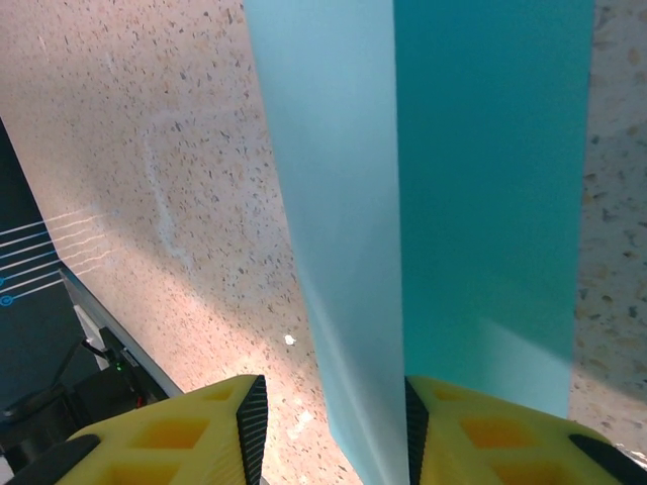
### To grab the light-blue paper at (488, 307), do I steer left or right? Return JSON.
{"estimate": "right"}

### What advance is still needed to bring the fingertips level with the light-blue paper (centimeters)? No need to be exact. Return JSON.
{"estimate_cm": 1}

